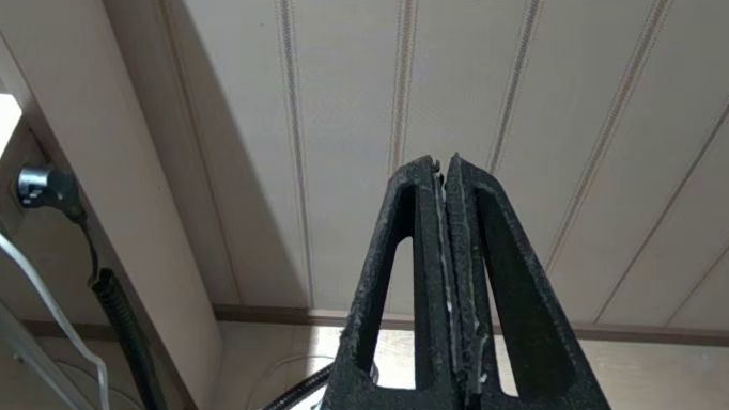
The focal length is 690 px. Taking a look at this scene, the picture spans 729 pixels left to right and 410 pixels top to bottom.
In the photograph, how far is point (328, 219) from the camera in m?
1.004

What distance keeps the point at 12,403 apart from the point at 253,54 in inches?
31.98

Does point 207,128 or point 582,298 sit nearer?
point 207,128

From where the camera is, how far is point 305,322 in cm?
125.3

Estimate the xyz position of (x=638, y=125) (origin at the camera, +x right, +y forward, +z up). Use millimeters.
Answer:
(317, 784, 92)

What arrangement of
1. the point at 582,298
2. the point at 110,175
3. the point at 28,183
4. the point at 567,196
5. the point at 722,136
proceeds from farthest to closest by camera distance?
the point at 582,298 > the point at 567,196 > the point at 722,136 > the point at 110,175 > the point at 28,183

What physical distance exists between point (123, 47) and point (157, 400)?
422 millimetres

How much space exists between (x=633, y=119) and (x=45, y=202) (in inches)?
24.17

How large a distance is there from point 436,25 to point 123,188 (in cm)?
36.7

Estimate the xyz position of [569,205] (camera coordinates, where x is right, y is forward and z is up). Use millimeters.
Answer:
(276, 918, -1)

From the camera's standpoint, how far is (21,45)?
1.650 ft

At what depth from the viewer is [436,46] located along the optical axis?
72.7 cm

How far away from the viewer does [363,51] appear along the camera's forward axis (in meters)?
0.742

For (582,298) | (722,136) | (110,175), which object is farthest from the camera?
(582,298)

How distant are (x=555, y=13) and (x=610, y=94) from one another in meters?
0.132

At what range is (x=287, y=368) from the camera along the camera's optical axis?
121.0cm

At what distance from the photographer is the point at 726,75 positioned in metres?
0.710

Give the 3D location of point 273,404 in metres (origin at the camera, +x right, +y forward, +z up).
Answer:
(-0.156, 1.162, -0.339)

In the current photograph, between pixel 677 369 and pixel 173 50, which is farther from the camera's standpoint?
pixel 677 369

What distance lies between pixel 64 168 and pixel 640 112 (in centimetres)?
60.0

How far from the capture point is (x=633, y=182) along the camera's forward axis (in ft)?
2.839

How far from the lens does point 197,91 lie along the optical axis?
0.809m

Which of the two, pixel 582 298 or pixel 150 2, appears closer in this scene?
pixel 150 2
